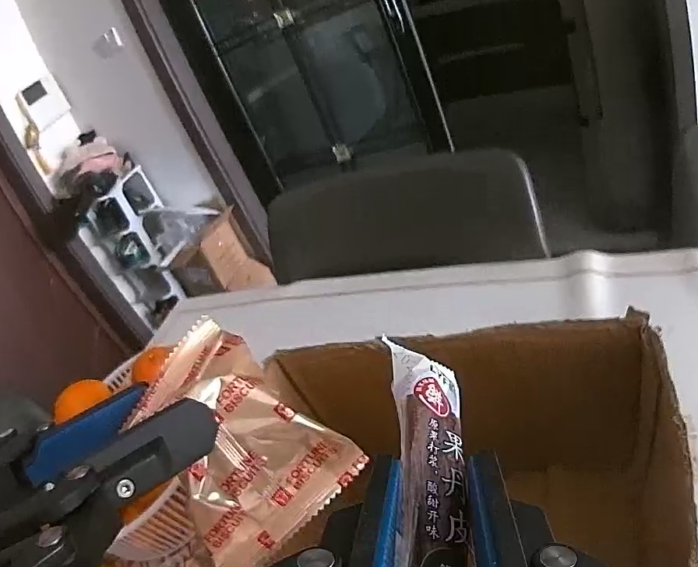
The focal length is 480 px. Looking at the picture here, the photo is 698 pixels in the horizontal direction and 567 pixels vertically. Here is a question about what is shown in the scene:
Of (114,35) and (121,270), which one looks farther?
(121,270)

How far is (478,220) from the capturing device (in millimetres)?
534

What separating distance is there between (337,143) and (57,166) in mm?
1170

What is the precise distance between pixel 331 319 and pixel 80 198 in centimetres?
150.1

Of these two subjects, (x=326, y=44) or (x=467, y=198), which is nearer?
(x=467, y=198)

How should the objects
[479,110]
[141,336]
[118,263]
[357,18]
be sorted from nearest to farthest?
1. [357,18]
2. [118,263]
3. [141,336]
4. [479,110]

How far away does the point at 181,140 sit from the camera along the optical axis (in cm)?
164.3

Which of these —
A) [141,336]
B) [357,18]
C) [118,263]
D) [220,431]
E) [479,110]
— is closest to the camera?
[220,431]

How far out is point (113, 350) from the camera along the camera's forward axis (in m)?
2.042

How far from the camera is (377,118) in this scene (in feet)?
4.835

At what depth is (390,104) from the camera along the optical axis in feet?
4.667

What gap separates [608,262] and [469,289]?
0.521 ft

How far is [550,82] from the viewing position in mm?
2752

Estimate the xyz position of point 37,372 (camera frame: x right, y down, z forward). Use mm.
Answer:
(-1318, 312, 1671)

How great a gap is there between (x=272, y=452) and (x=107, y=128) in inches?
76.85

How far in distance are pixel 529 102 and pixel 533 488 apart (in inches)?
116.85

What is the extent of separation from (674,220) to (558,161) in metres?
1.739

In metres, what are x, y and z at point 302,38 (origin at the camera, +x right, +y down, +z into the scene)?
(-0.171, -0.766, 1.365)

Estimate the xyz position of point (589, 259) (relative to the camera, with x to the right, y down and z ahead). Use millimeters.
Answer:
(254, -31, 469)

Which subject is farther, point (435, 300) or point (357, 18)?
point (357, 18)

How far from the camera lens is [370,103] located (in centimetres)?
144.5

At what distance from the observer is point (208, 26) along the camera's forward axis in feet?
4.677

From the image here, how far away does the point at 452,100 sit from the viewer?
122.04 inches
